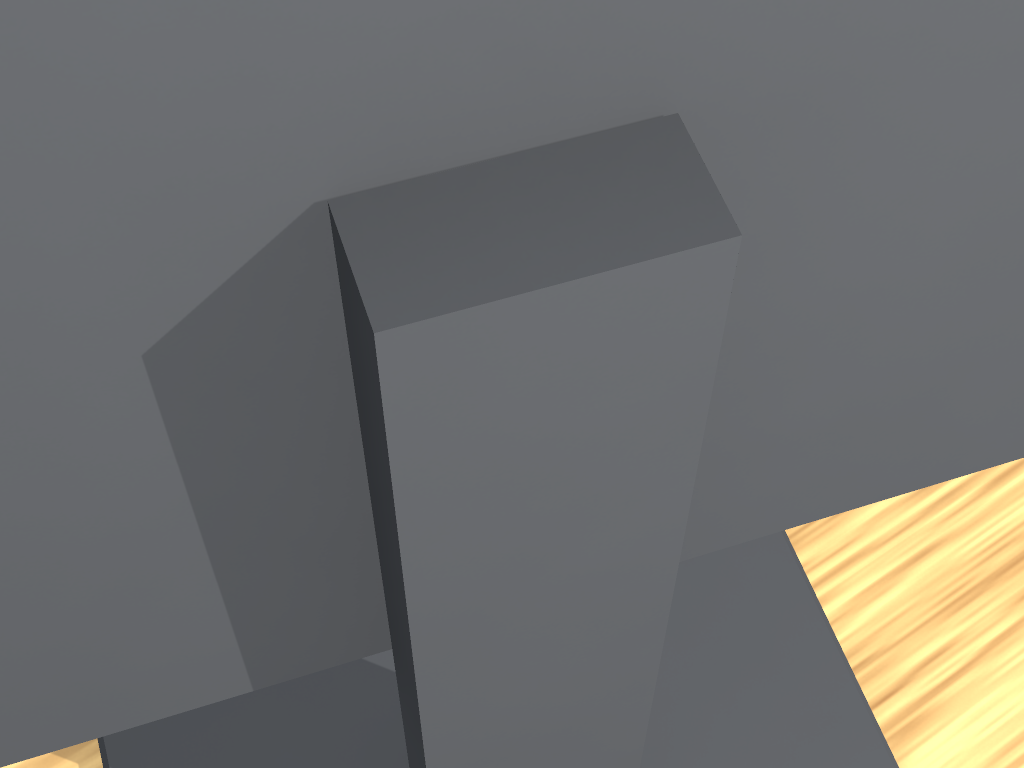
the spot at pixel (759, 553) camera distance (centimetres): 50.7
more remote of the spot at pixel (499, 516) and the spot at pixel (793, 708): spot at pixel (793, 708)
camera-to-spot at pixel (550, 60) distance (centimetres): 22.9
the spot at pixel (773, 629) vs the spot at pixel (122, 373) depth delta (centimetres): 23.7
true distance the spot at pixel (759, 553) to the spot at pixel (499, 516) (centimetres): 24.4
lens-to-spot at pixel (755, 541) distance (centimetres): 50.9
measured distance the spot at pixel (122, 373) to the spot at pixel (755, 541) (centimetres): 29.3
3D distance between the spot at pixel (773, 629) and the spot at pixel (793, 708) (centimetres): 2.6
